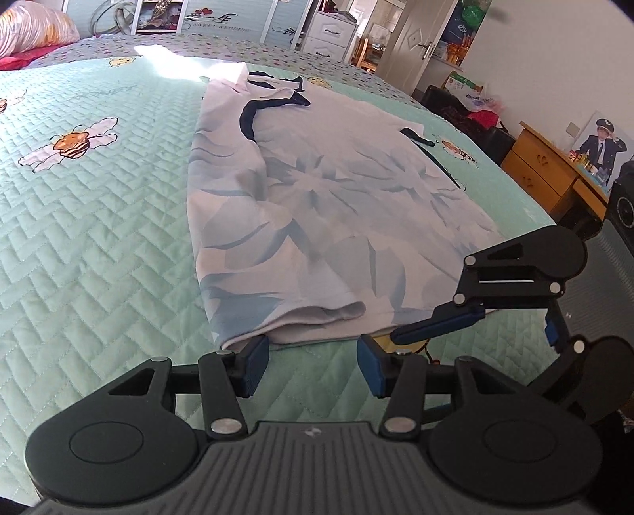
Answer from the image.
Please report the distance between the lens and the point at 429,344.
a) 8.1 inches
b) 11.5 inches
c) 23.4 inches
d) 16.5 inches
a
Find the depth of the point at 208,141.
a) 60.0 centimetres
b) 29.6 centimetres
b
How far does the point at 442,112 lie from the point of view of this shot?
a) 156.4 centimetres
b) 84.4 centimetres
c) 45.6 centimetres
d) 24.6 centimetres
a
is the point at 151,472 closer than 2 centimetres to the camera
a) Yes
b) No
b
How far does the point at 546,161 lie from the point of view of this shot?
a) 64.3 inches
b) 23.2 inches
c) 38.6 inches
c
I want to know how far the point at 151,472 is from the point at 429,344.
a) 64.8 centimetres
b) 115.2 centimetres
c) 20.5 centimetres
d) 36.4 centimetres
c
